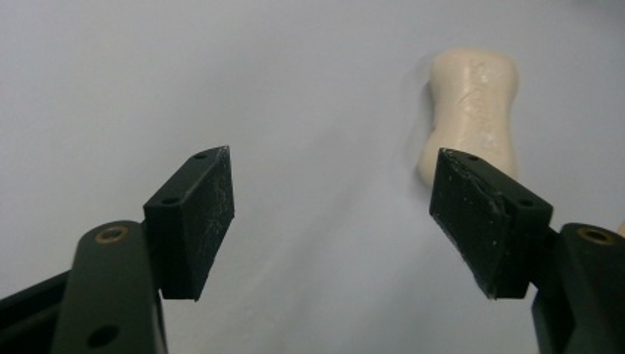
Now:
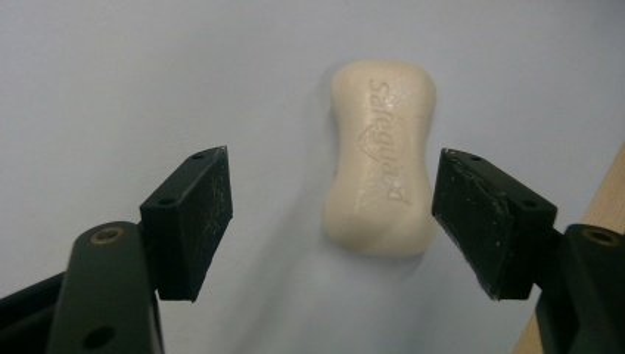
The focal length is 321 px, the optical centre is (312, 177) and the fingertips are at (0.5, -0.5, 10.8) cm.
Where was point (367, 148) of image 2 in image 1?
[466, 109]
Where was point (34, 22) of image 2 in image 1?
out of view
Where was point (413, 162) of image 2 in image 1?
[502, 125]
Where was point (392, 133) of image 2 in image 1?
[487, 100]
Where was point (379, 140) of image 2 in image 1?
[476, 104]
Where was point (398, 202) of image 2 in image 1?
[490, 152]
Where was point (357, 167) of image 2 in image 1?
[456, 123]
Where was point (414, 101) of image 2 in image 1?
[506, 79]
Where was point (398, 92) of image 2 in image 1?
[493, 71]
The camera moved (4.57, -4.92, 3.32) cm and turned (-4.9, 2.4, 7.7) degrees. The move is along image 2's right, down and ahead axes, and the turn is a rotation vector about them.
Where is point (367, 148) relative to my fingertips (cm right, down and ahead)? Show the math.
Match in image 1: (466, 109)
Lens distortion: small
Without the rotation = (466, 109) rotated by (4.9, -2.4, -7.7) degrees = (441, 62)
Shift in y = 62 - 148 = -86 px
Pixels from centre = 62 - 177 = -115 px
Depth = (focal length × move down - pixels from centre × move ahead) / shift = (321 × (-4.92) - (-115) × 3.32) / (-86) = (-1579.32 - (-381.8)) / (-86) = -1197.52 / (-86) = 13.9 cm
Right of the camera = (x - centre x) × depth / focal length = (367 - 312) × 13.9 / 321 = 2.4 cm
Down from the camera = (y - centre y) × depth / focal length = (148 - 177) × 13.9 / 321 = -1.3 cm
Offset = (right, down, depth) - fingertips = (2.4, -1.3, 13.9) - (0.5, -0.5, 10.8) = (1.9, -0.8, 3.1) cm
Between the fingers? no
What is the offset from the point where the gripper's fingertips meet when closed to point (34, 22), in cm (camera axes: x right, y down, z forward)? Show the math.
Match in image 1: out of view, so can't triangulate
Estimated depth ≈ 18.6 cm
Right of the camera ≈ -16.3 cm
Down from the camera ≈ -9.0 cm
Offset = (right, down, depth) - fingertips = (-16.3, -9.0, 18.6) - (0.5, -0.5, 10.8) = (-16.8, -8.5, 7.8) cm
Between the fingers? no
